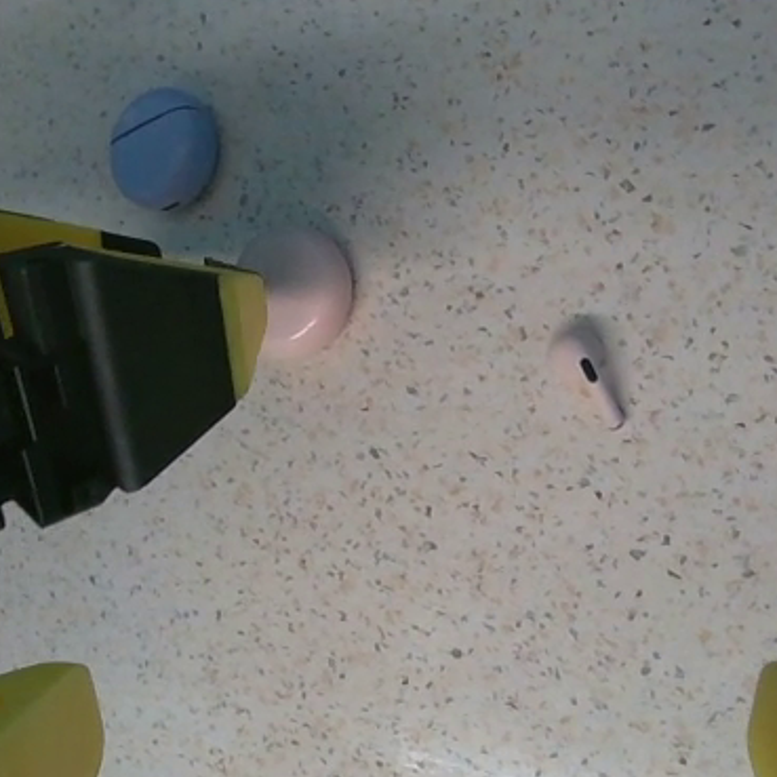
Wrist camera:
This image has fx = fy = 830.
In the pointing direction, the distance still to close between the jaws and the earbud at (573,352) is 16.2 centimetres.
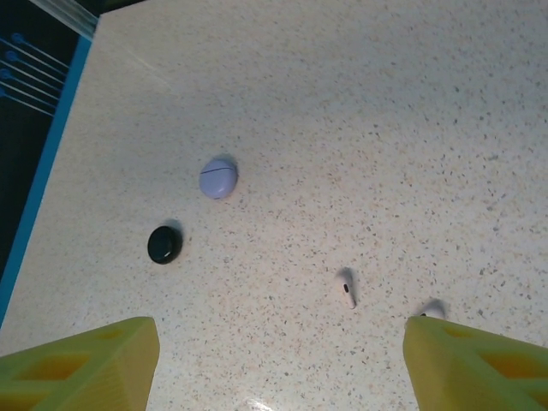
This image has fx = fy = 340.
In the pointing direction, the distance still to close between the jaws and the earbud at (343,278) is 18.9 centimetres.
